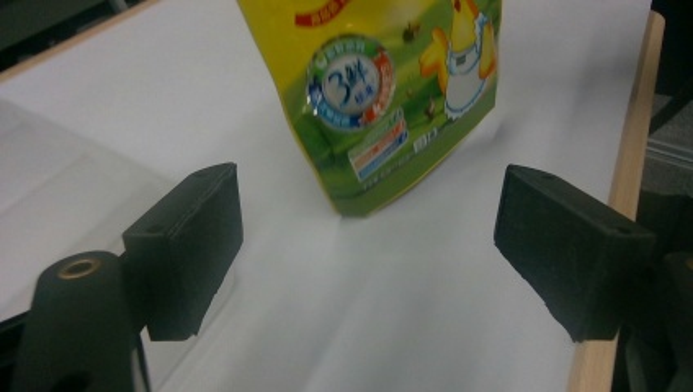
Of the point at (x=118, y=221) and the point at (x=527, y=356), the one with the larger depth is the point at (x=118, y=221).
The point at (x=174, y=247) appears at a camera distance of 71 mm.
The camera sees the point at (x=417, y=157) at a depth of 208 mm.
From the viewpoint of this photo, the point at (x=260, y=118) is 283 mm away.
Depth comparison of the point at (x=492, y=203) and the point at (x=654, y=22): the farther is the point at (x=654, y=22).
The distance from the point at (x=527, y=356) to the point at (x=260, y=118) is 237 mm.
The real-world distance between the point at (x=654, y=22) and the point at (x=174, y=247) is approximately 471 mm.
